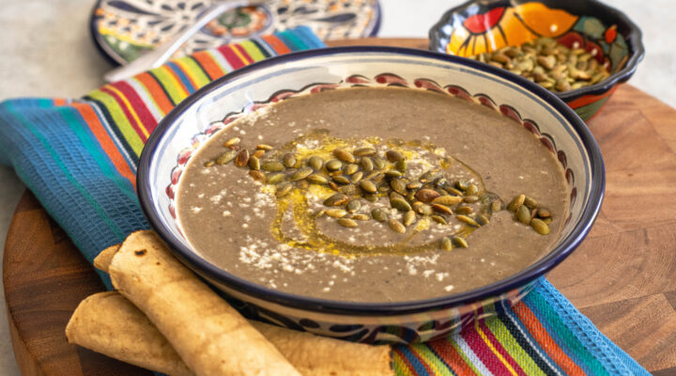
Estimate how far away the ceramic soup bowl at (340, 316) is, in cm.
65.8
